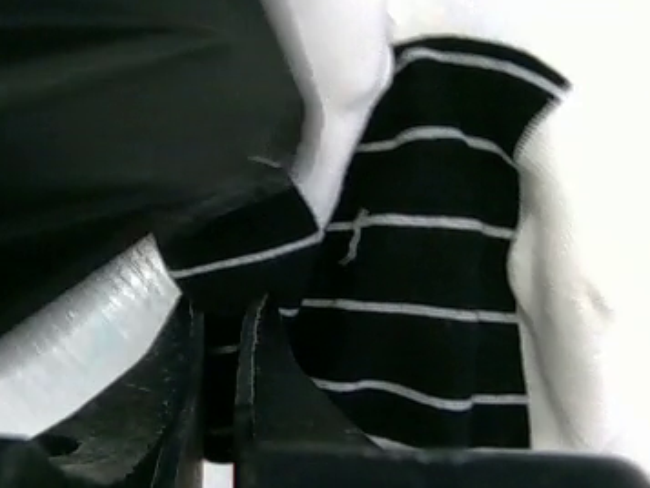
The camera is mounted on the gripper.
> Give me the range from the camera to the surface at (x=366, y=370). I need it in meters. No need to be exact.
0.15
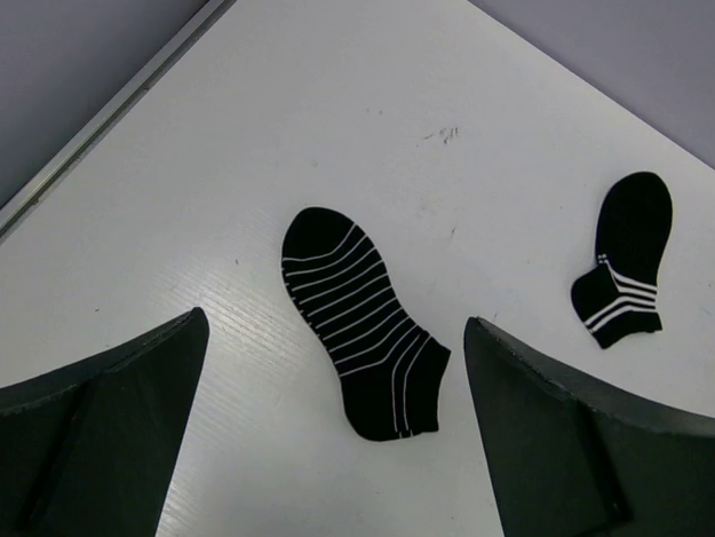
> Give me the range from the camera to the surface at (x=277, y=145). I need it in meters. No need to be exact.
0.40
